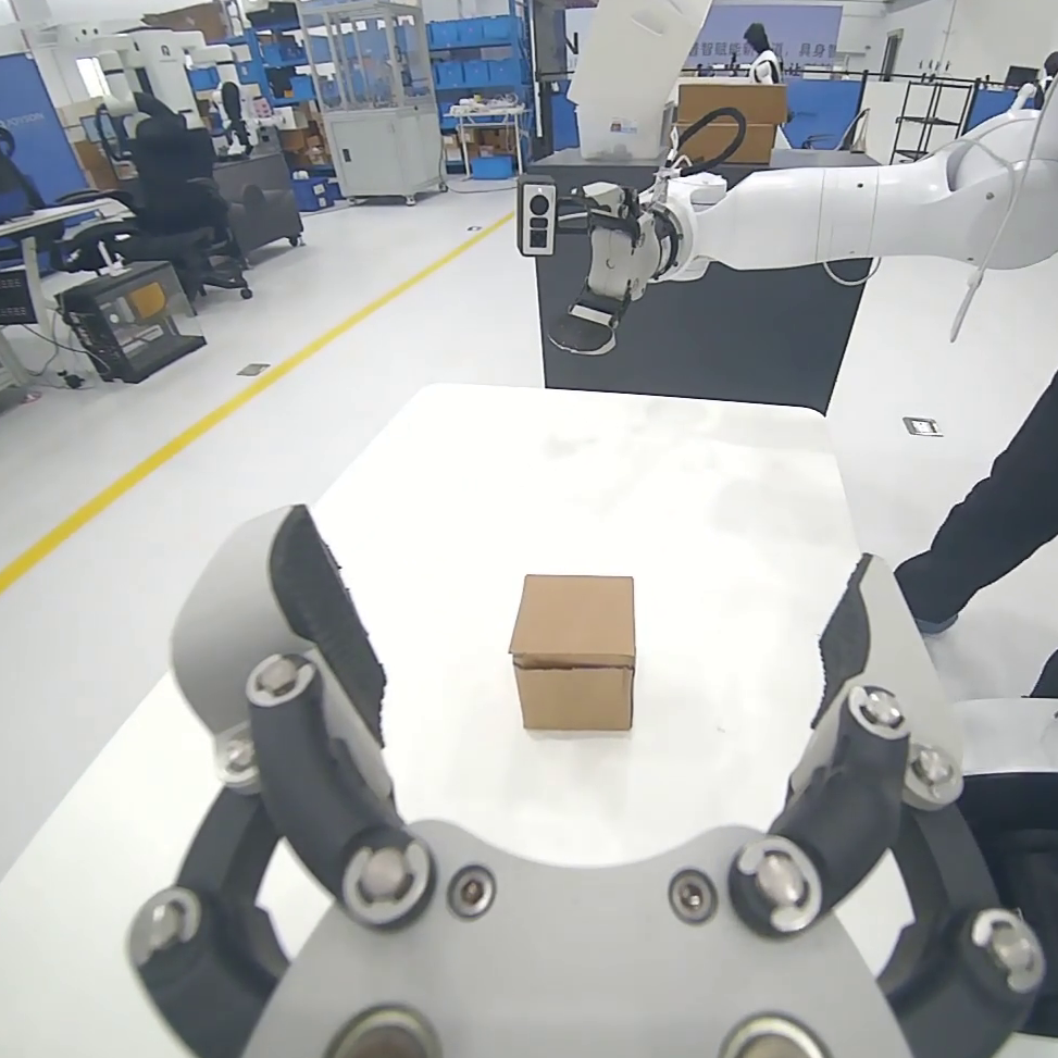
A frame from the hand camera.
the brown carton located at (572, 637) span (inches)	4.5
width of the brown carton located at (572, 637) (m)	0.079
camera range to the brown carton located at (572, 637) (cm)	34.5
